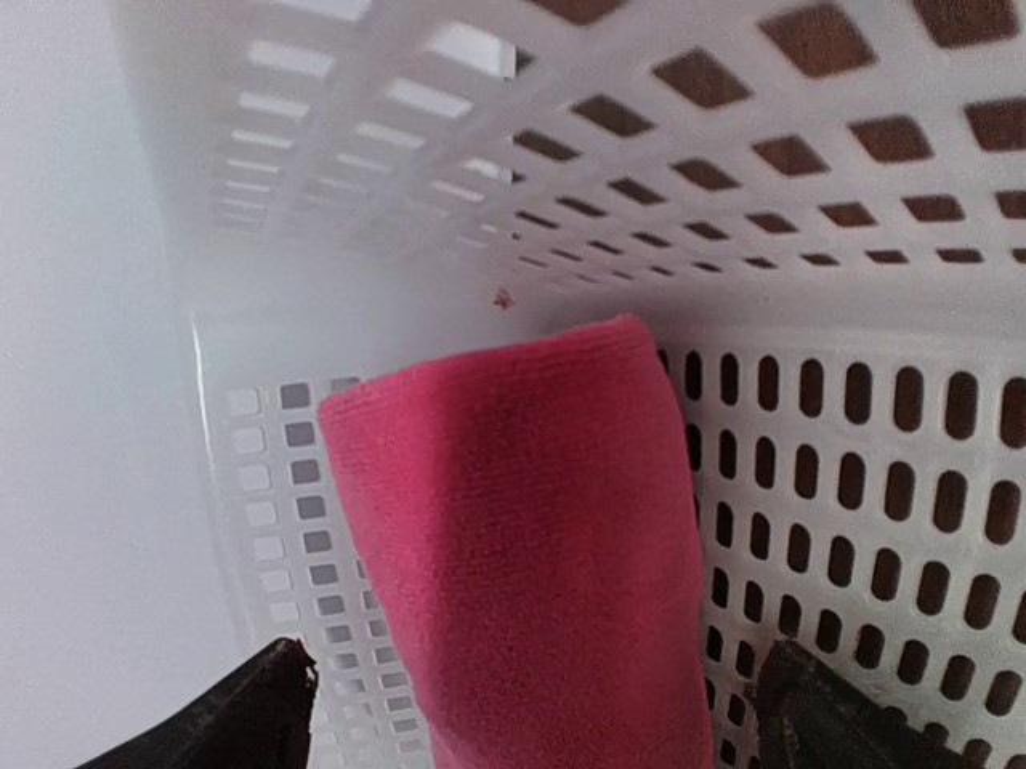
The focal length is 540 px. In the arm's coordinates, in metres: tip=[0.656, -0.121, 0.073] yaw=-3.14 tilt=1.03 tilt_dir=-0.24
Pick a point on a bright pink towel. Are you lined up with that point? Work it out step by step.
Bright pink towel: pixel (547, 684)
Where the gripper would land if it went straight down: (532, 680)
Offset right in the picture ≈ 0.006 m
Offset up in the picture ≈ 0.003 m
Picture right, in the arm's axes = (cos(yaw), sin(yaw)) = (cos(-3.14), sin(-3.14)) = (-1.000, -0.002)
Picture up, in the arm's axes = (-sin(yaw), cos(yaw)) = (0.002, -1.000)
Move = offset right × picture right + offset up × picture up = 0.006 × (-1.000, -0.002) + 0.003 × (0.002, -1.000) = (-0.006, -0.003) m
Goal = tip + move = (0.656, -0.121) + (-0.006, -0.003) = (0.650, -0.124) m
Length of the move = √((-0.006)² + (-0.003)²) = 0.007 m
Lined up (within 0.02 m)? 0.007 < 0.02, so yes
